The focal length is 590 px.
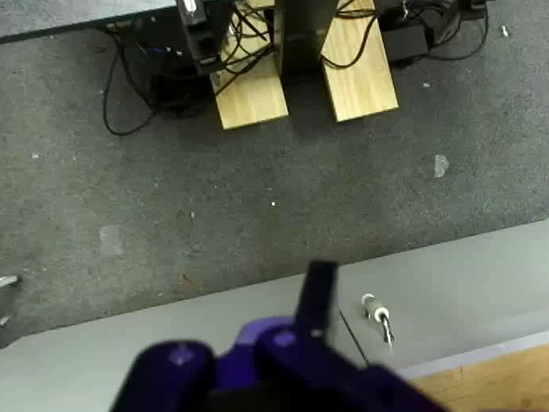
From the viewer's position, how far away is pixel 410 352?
1.935 feet

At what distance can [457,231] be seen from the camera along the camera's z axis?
1324mm

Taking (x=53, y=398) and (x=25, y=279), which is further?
(x=25, y=279)

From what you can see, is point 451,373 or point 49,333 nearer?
point 451,373

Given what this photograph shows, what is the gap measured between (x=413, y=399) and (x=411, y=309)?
698 millimetres

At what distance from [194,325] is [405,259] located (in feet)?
1.441

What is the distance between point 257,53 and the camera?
1.235 meters

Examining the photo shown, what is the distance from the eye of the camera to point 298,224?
4.343 feet

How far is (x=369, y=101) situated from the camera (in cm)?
123.4

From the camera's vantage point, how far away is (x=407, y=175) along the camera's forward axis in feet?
4.348

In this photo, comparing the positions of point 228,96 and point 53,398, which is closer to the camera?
point 53,398

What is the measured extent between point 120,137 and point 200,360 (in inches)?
49.26

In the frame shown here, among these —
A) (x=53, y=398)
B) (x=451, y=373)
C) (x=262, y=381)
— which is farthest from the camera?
(x=53, y=398)

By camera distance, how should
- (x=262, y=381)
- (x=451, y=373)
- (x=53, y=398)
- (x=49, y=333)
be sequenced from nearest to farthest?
(x=262, y=381) < (x=451, y=373) < (x=53, y=398) < (x=49, y=333)

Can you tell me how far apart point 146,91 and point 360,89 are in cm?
44.8

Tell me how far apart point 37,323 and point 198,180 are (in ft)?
1.431

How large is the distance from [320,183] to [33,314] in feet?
2.145

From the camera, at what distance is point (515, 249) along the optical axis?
968mm

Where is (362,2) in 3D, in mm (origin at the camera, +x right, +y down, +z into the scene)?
(182, -415, 1206)

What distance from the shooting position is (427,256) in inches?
43.88

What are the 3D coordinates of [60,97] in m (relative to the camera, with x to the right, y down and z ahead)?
(-0.430, -0.221, 1.307)

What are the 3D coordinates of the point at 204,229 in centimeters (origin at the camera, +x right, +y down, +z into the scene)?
(-14.7, 5.3, 131.8)

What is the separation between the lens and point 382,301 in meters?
0.844
